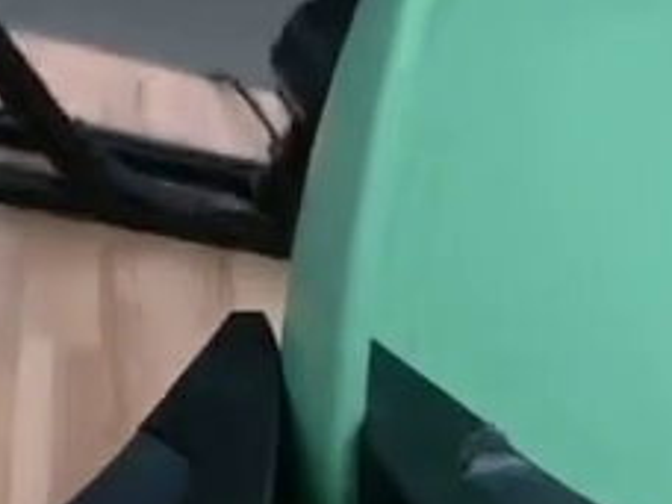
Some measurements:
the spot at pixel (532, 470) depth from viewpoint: 7.0 cm
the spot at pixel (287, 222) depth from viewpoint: 62.6 cm
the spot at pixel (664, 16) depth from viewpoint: 17.2 cm
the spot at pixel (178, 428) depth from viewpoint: 7.4 cm
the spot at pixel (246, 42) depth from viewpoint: 227.8 cm
